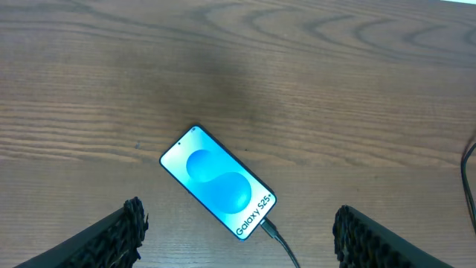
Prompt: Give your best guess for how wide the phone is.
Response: 75 mm

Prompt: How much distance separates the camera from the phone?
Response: 324 mm

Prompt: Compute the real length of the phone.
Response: 155 mm

